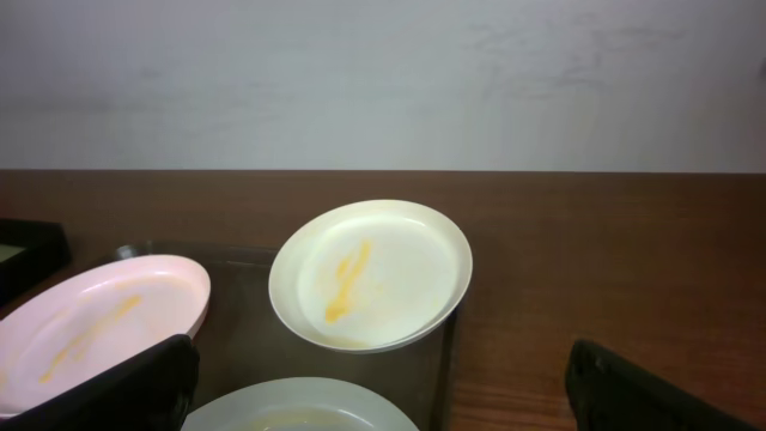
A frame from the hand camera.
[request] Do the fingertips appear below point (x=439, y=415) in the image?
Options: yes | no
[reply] no
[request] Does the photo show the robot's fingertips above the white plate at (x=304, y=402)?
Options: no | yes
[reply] yes
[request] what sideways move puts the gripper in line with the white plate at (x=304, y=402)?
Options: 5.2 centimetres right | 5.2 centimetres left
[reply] 5.2 centimetres left
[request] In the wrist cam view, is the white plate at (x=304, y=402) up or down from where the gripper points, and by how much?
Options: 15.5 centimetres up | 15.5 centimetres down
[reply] 15.5 centimetres down
